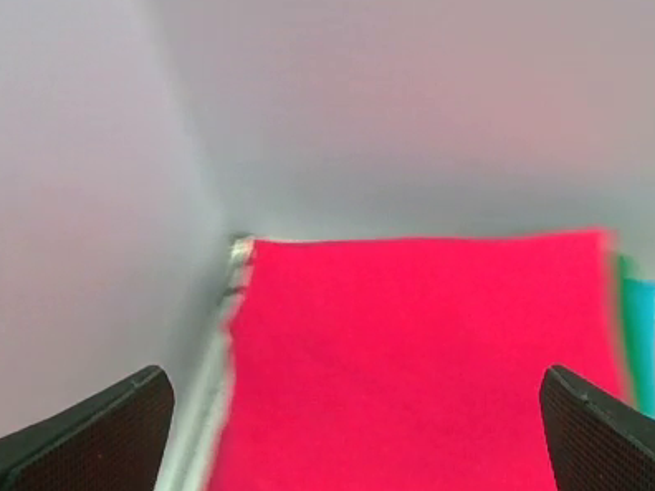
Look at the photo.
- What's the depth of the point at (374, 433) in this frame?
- 39.0 cm.
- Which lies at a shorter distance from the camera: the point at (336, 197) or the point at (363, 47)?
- The point at (363, 47), by the look of it.
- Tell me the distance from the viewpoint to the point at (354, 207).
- It's roughly 55.0 cm from the lens.
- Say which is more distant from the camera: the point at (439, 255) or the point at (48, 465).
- The point at (439, 255), by depth.
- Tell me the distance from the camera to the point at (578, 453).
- 11.7 cm.
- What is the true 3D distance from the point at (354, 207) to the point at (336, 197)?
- I get 1.8 cm.
